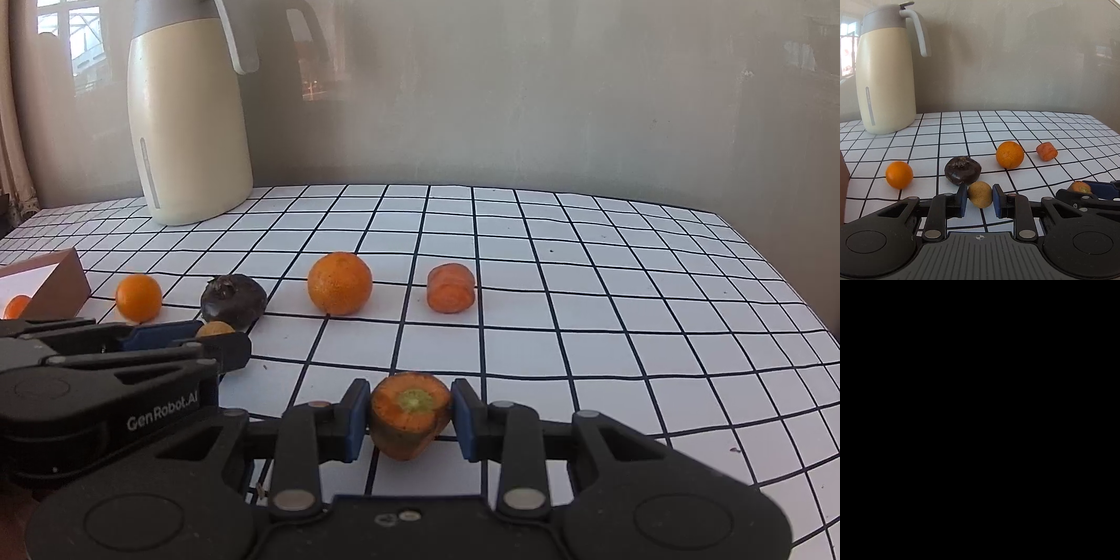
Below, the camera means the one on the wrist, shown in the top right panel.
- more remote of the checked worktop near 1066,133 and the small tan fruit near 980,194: The checked worktop
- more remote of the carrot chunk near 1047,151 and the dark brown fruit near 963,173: The carrot chunk
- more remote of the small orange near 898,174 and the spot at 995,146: The spot at 995,146
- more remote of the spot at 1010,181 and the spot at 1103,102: The spot at 1103,102
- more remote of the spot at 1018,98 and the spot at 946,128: The spot at 1018,98
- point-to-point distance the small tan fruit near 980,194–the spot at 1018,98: 38.5 centimeters
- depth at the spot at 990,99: 45.1 centimeters
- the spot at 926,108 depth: 42.8 centimeters
